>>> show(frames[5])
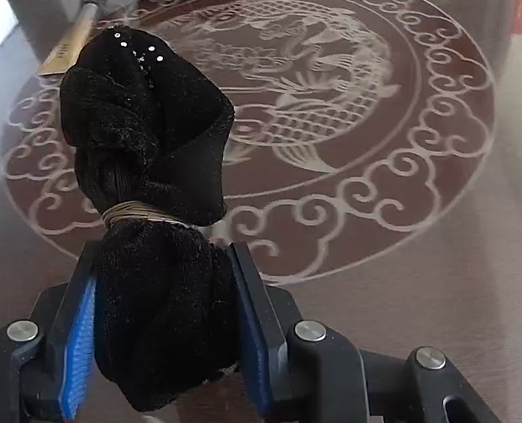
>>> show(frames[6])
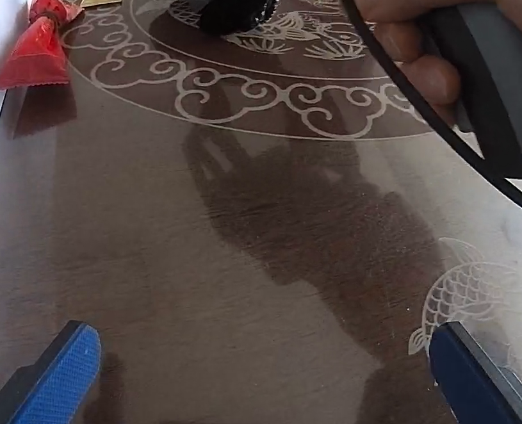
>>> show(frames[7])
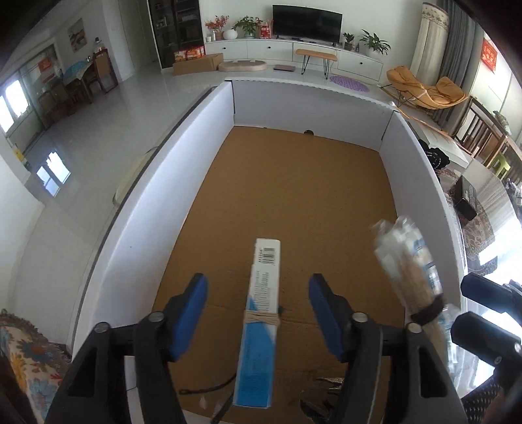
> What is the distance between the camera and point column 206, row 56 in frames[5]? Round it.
approx. 28 centimeters
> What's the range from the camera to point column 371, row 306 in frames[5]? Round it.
approx. 16 centimeters
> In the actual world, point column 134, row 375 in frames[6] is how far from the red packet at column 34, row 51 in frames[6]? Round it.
approx. 17 centimeters
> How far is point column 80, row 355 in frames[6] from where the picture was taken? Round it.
approx. 10 centimeters
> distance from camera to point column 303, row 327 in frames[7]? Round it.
approx. 19 centimeters
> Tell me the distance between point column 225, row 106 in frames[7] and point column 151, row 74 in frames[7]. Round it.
approx. 356 centimeters
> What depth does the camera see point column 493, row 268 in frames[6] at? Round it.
approx. 15 centimeters
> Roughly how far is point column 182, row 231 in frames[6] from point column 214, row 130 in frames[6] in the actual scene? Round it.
approx. 6 centimeters
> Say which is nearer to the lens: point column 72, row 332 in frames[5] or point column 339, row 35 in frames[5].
point column 72, row 332 in frames[5]
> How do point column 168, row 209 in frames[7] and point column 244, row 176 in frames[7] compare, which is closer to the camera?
point column 168, row 209 in frames[7]
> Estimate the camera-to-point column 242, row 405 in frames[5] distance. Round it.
approx. 15 centimeters
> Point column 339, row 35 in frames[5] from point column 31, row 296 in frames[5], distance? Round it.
approx. 26 centimeters
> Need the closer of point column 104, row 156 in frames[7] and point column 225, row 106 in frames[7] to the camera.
point column 225, row 106 in frames[7]
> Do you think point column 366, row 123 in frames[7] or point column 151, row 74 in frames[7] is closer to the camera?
point column 366, row 123 in frames[7]
